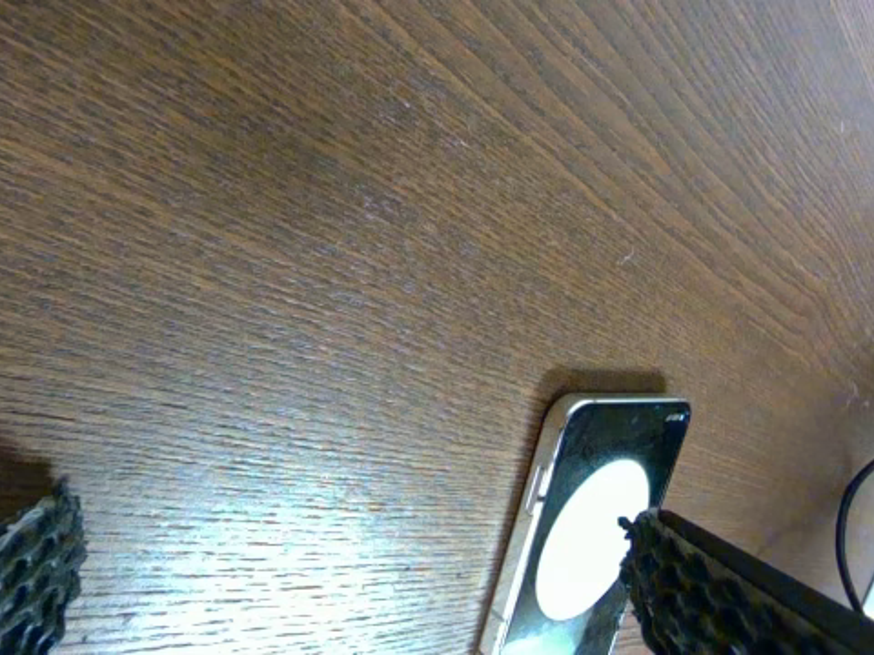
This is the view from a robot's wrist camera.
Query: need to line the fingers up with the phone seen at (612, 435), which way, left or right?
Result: Right
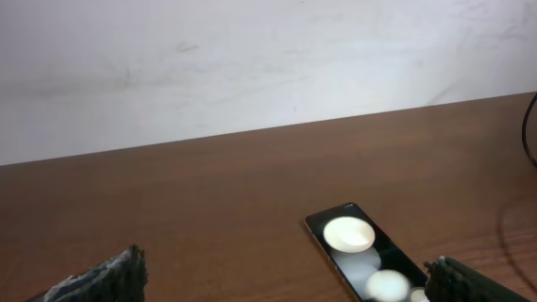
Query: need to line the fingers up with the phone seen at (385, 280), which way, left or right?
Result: Right
